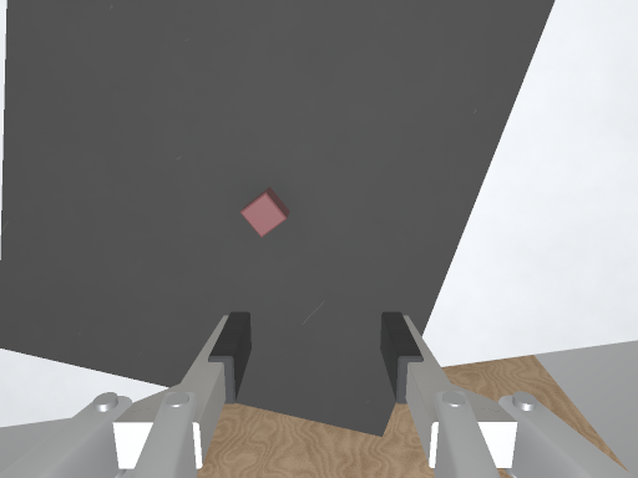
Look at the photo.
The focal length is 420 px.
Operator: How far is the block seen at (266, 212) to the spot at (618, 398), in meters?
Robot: roughly 1.341 meters
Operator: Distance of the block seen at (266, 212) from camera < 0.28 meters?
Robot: no
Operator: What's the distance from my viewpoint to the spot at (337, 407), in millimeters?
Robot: roughly 461 millimeters
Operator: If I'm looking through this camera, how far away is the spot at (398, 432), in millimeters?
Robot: roughly 767 millimeters
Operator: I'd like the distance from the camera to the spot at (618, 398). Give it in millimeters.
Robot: roughly 1211 millimeters
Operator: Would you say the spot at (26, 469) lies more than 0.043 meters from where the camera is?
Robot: yes
